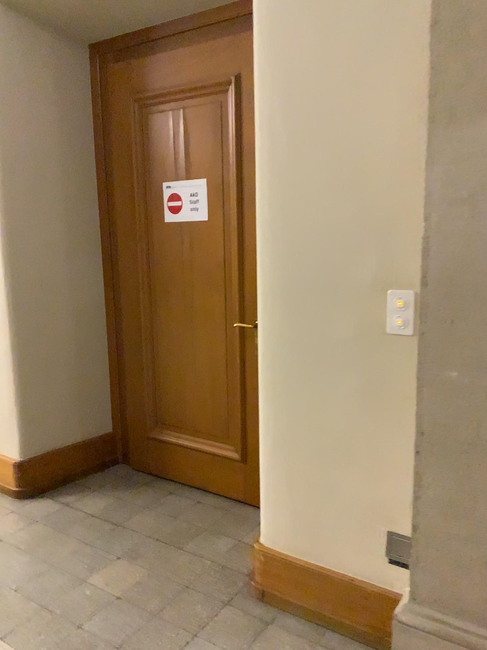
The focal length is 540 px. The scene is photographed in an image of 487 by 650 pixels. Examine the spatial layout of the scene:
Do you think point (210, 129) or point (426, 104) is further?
point (210, 129)

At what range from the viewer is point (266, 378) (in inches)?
80.7

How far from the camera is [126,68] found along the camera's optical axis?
2.97 m

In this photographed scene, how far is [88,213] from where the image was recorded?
3.24 m

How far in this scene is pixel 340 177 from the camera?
1.78 meters

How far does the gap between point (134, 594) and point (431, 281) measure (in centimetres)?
170

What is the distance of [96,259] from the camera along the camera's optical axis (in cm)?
330

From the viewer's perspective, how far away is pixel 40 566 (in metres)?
2.39

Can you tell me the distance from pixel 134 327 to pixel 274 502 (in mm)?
1474

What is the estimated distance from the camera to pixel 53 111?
3.00m

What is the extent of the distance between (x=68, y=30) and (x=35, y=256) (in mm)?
1249

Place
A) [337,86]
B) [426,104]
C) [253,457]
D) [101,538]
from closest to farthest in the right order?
1. [426,104]
2. [337,86]
3. [101,538]
4. [253,457]

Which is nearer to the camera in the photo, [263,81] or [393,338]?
[393,338]

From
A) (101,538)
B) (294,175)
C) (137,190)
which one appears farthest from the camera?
(137,190)

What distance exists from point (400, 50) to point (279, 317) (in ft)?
3.09

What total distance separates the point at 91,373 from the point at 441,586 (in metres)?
2.36

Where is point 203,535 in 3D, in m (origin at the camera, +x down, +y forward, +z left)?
(1.05, 2.61, 0.19)

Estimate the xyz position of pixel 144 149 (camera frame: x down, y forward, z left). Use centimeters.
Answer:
(-92, 296, 54)

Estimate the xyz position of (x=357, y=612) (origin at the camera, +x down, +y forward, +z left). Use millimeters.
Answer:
(1064, 1950, -417)

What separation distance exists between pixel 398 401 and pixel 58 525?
74.5 inches

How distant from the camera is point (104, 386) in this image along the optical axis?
11.3 ft

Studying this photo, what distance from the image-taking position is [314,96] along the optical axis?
70.5 inches

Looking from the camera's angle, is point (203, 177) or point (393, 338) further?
point (203, 177)
